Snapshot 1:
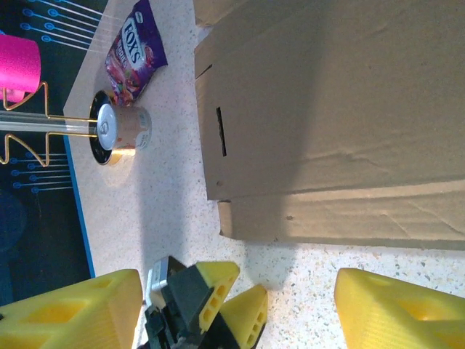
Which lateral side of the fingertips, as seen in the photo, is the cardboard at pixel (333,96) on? right
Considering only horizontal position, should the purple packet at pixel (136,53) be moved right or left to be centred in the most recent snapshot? right
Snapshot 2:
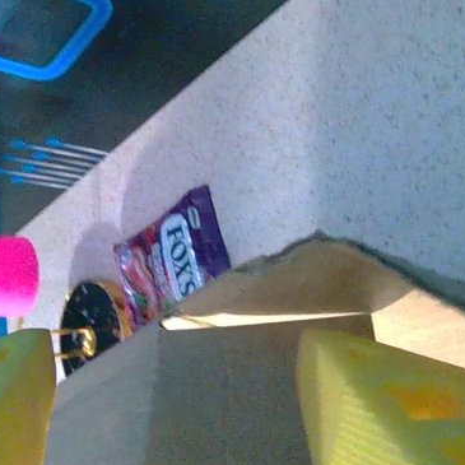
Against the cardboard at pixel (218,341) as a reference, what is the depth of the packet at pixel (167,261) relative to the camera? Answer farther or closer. farther
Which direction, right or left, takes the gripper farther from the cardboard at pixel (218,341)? left
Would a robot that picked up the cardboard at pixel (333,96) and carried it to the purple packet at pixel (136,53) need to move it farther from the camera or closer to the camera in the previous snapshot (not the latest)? farther
